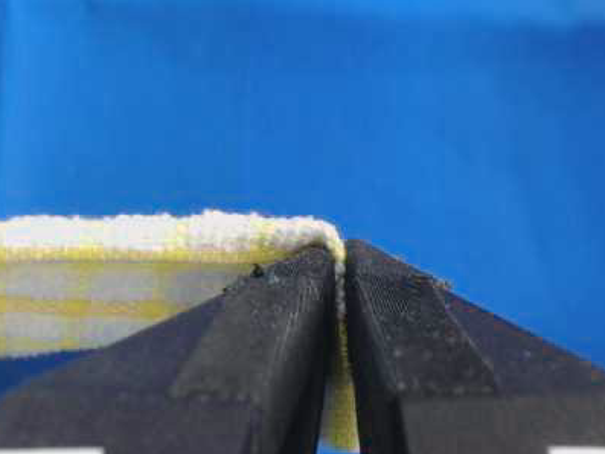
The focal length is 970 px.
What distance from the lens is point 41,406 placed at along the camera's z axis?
0.09 meters

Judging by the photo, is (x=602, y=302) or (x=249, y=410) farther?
(x=602, y=302)

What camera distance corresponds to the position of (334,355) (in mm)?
153

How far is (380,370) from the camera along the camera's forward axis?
106mm

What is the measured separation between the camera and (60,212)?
28.0cm

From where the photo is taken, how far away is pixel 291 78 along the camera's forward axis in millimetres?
315

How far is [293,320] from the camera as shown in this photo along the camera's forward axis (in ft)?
0.39

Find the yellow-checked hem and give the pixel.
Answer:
(90,276)

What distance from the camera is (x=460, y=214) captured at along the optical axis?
30.5 centimetres

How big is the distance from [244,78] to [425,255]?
81 mm

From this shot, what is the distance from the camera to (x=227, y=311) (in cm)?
12.1

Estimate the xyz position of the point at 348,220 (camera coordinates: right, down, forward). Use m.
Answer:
(0.014, -0.002, 0.296)

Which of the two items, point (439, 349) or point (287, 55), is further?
point (287, 55)

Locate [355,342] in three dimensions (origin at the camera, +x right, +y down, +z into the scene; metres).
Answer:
(0.008, 0.017, 0.140)

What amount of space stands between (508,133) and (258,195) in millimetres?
89

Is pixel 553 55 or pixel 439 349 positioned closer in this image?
pixel 439 349

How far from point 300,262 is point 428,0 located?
215 millimetres

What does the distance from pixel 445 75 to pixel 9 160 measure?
144 millimetres
